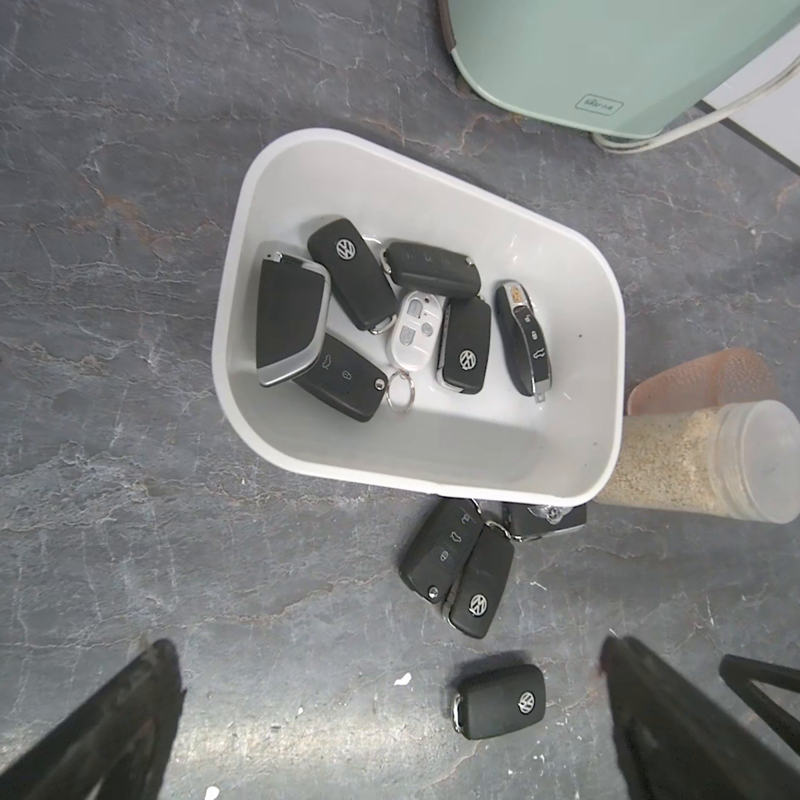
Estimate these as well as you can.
Question: Sideways, where's the white storage box near (491, 445) compared to the fingertips? Measure in centimeters.
Answer: 7.3 centimeters to the right

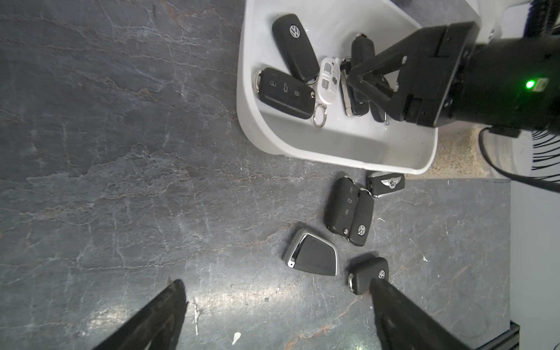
Question: Sideways, where's the car key near (286, 94) compared to the fingertips? Measure in centimeters.
Answer: 0.9 centimeters to the right

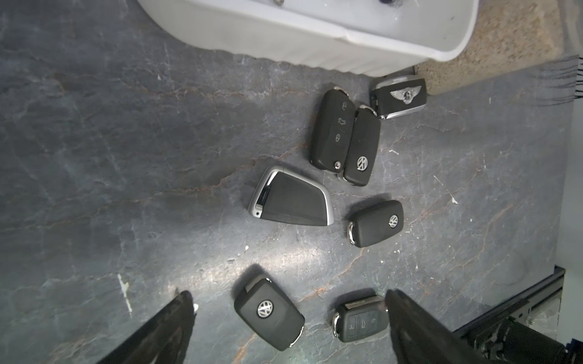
Question: Sideways, where's the black car key near (377, 221) compared to the fingertips? Measure in centimeters.
Answer: 8.7 centimeters to the right

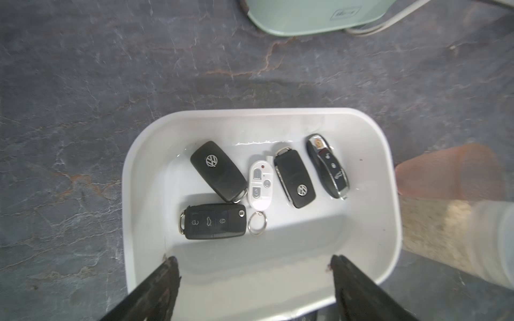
Question: Sideways, where's the white fob near (261, 183) compared to the fingertips? Measure in centimeters.
Answer: 0.7 centimeters to the right

